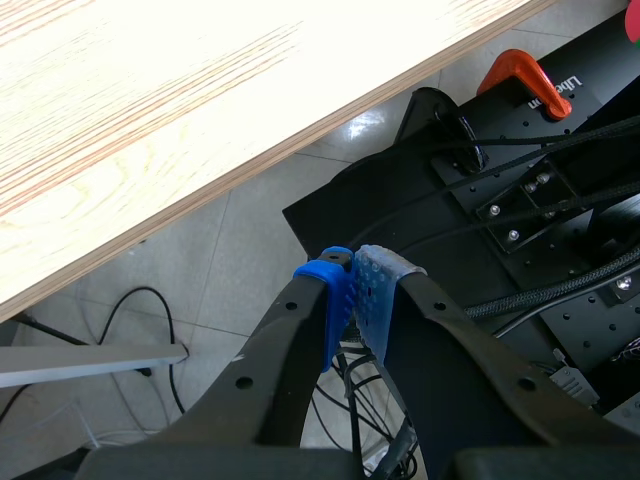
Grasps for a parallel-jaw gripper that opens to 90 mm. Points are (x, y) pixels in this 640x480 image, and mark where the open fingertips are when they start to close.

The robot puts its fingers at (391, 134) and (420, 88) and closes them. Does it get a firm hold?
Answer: No

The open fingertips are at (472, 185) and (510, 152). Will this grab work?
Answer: No

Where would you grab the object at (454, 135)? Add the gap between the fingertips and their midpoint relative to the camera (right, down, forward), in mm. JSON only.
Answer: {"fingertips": [[426, 142], [482, 132]], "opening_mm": 61, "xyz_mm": [140, -119, 419]}

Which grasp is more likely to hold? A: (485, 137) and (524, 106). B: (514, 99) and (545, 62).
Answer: B

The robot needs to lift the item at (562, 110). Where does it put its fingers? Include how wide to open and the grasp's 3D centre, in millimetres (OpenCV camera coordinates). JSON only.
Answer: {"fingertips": [[512, 97], [548, 66]], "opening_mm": 55, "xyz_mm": [227, -183, 427]}

